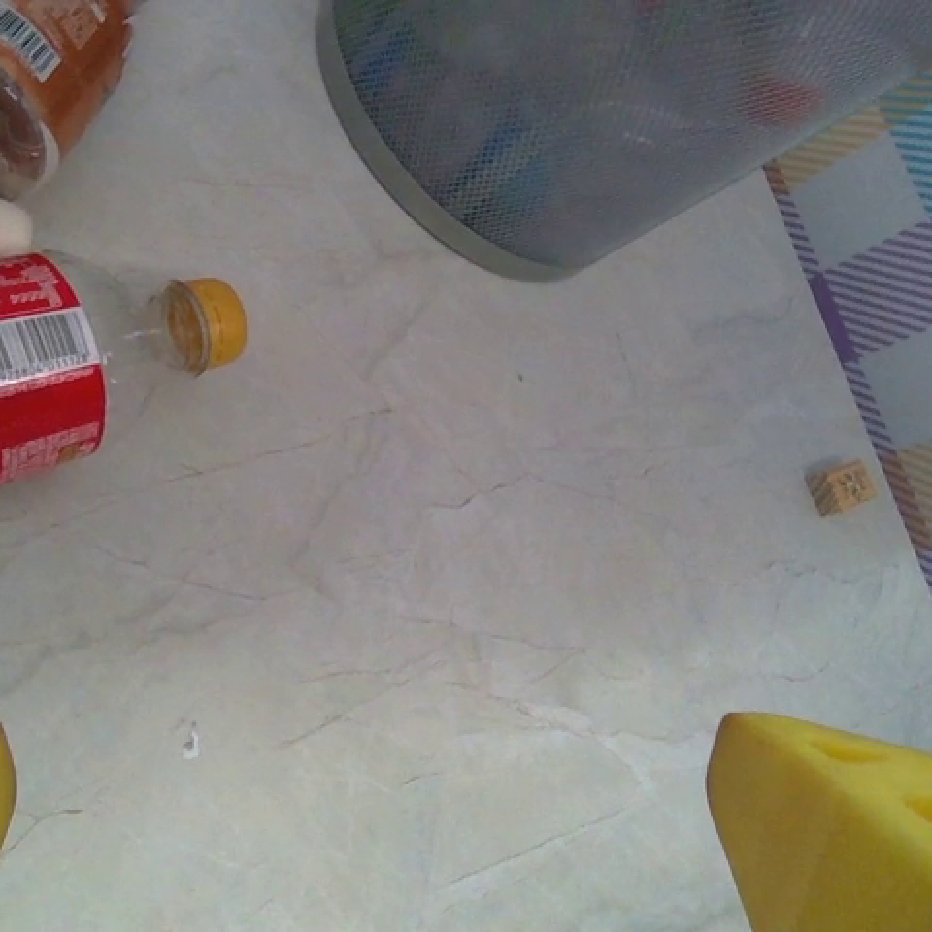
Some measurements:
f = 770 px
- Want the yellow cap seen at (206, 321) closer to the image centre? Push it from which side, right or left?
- left
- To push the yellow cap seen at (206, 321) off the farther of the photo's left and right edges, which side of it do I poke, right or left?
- left
